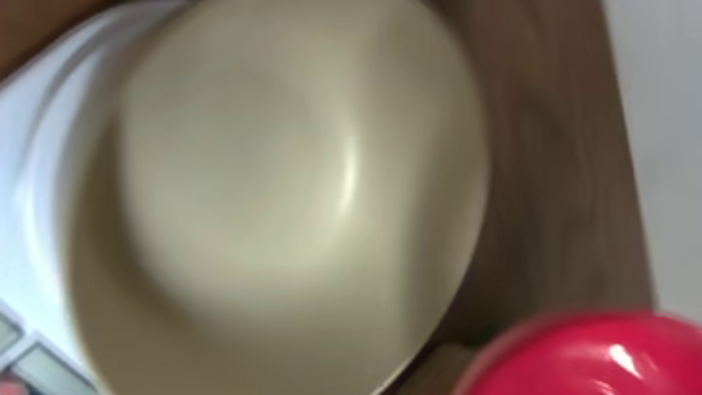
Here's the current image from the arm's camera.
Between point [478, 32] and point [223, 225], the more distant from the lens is point [478, 32].
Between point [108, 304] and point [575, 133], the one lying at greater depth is point [575, 133].
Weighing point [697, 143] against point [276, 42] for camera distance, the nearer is point [276, 42].
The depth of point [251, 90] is 24.8 cm.
